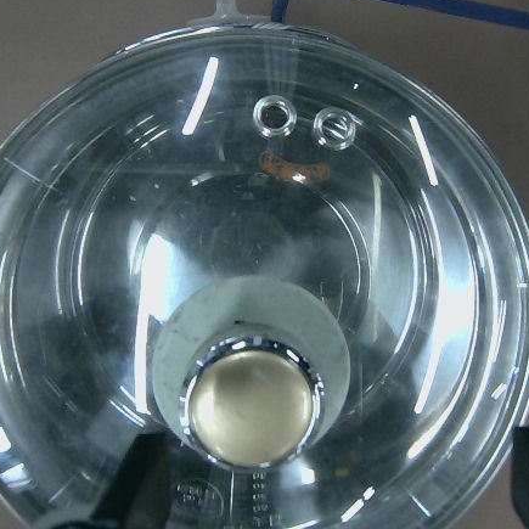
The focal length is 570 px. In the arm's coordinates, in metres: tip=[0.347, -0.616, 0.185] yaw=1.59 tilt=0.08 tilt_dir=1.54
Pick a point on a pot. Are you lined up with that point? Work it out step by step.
Pot: pixel (179, 316)
Where the gripper would land: (329, 421)
Offset right in the image ≈ -0.046 m
Offset up in the image ≈ 0.029 m
Image right, in the arm's axes = (cos(yaw), sin(yaw)) = (cos(1.59), sin(1.59)) = (-0.019, 1.000)
Image up, in the arm's axes = (-sin(yaw), cos(yaw)) = (-1.000, -0.019)
Move = offset right × image right + offset up × image up = -0.046 × (-0.019, 1.000) + 0.029 × (-1.000, -0.019) = (-0.028, -0.047) m
New position = tip + move = (0.347, -0.616) + (-0.028, -0.047) = (0.319, -0.663) m
Distance to move = √((-0.028)² + (-0.047)²) = 0.055 m
Lined up (within 0.02 m)? 0.055 ≥ 0.02, so no
